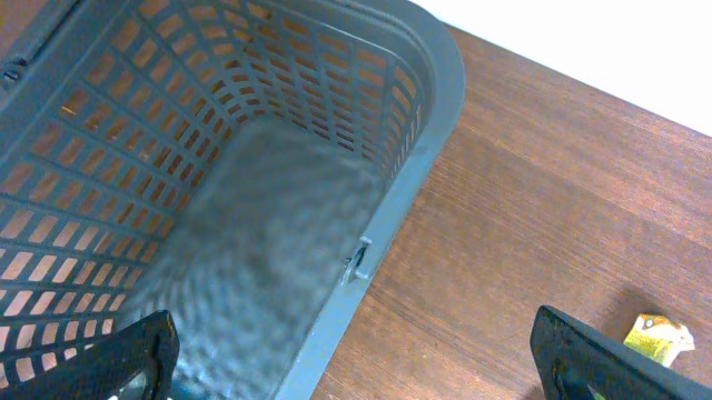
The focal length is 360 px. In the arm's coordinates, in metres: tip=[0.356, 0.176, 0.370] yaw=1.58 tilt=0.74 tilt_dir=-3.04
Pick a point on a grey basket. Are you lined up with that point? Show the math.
Grey basket: pixel (226, 128)
Going straight down, the gripper lands at: (379, 309)
Error right in the image ≈ -0.201 m
Error up in the image ≈ 0.230 m
Image right, in the arm's axes = (cos(yaw), sin(yaw)) = (cos(1.58), sin(1.58)) = (-0.009, 1.000)
Image up, in the arm's axes = (-sin(yaw), cos(yaw)) = (-1.000, -0.009)
Move = error right × image right + error up × image up = -0.201 × (-0.009, 1.000) + 0.230 × (-1.000, -0.009) = (-0.228, -0.203) m
New position = tip + move = (0.356, 0.176) + (-0.228, -0.203) = (0.128, -0.027) m
Distance to move = √((-0.228)² + (-0.203)²) = 0.305 m
Lined up (within 0.02 m)? 0.305 ≥ 0.02, so no
